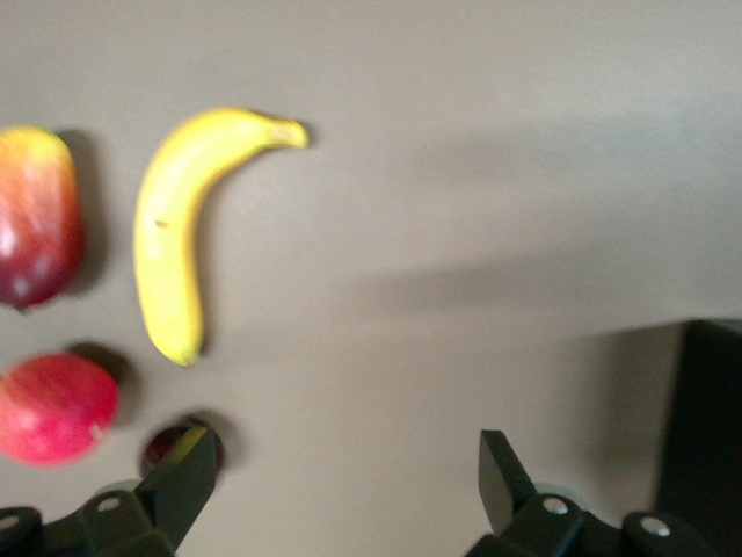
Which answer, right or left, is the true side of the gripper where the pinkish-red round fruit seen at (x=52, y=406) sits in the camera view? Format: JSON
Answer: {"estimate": "left"}
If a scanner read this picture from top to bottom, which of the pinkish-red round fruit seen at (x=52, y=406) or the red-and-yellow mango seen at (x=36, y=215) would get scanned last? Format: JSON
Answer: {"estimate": "the pinkish-red round fruit"}
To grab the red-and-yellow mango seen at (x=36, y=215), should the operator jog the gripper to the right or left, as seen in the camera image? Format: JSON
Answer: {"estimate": "left"}
